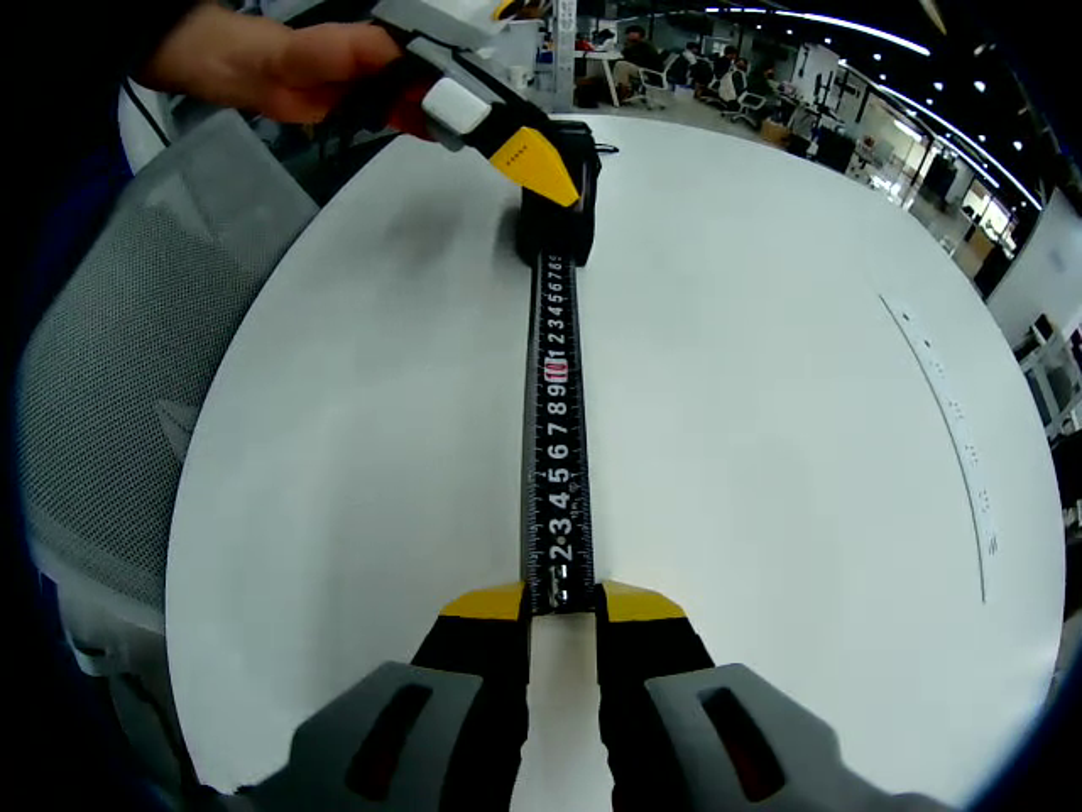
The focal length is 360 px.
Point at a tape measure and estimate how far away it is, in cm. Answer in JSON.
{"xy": [558, 557], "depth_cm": 11.6}
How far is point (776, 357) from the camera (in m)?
0.185
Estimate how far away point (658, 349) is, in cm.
18.5
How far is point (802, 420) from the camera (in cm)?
16.5
